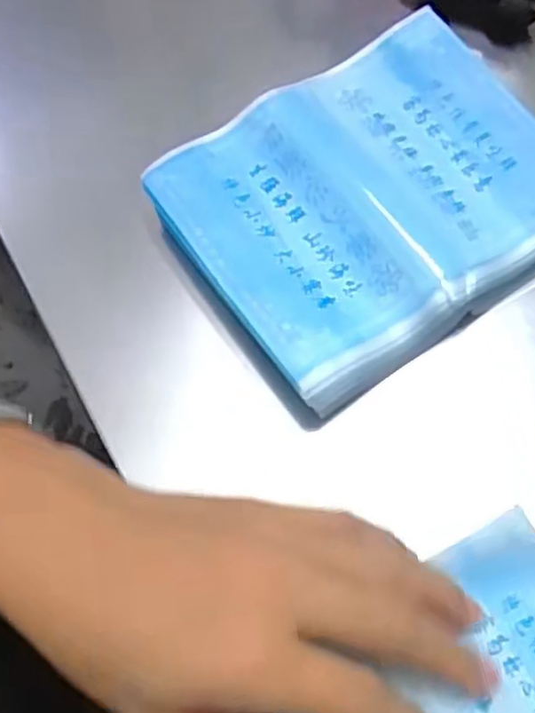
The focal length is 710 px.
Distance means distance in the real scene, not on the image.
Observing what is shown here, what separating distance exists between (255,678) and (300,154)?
0.212m

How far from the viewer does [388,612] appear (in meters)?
0.218

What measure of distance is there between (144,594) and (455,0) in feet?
1.035

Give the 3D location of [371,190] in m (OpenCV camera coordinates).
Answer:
(0.045, -0.071, 0.304)

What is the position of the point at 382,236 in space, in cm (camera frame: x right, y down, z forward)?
(4.8, -4.9, 29.3)

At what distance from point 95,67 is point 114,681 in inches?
28.39

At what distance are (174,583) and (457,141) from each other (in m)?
0.223

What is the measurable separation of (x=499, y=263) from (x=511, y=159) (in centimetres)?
5.0

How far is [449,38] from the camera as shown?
1.093ft

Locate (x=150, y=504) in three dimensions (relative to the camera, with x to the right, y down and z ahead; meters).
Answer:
(-0.039, 0.050, 0.240)

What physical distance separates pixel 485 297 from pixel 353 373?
67 mm

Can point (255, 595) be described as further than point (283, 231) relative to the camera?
No

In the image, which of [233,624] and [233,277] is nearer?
[233,624]

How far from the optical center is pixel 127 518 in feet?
0.758

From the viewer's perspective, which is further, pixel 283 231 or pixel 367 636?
pixel 283 231

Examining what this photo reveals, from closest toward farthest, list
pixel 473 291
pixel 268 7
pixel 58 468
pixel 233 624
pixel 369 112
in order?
pixel 233 624 → pixel 58 468 → pixel 473 291 → pixel 369 112 → pixel 268 7

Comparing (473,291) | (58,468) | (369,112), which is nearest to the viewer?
(58,468)

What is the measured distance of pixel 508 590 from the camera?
25.0 cm

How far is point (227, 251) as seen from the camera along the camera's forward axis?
29.6 centimetres

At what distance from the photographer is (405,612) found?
0.721 ft

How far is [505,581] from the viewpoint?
0.251 meters

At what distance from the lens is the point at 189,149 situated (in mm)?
321

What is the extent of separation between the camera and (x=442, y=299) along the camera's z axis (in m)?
0.275
